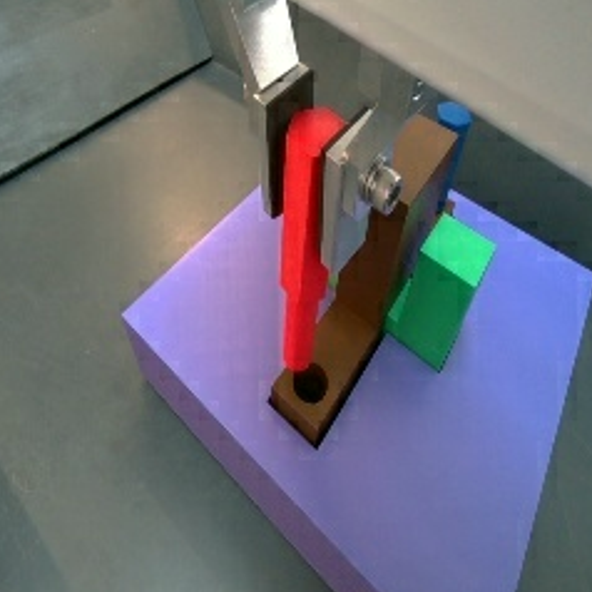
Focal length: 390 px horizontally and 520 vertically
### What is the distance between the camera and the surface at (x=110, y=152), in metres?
0.407 metres

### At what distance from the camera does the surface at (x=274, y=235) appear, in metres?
0.278 metres

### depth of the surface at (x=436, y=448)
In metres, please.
0.203 metres

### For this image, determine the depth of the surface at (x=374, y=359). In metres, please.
0.230 metres

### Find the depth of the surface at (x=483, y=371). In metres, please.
0.229 metres

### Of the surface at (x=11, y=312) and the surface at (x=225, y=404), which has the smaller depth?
the surface at (x=225, y=404)

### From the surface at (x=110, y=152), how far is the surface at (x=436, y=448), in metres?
0.381 metres

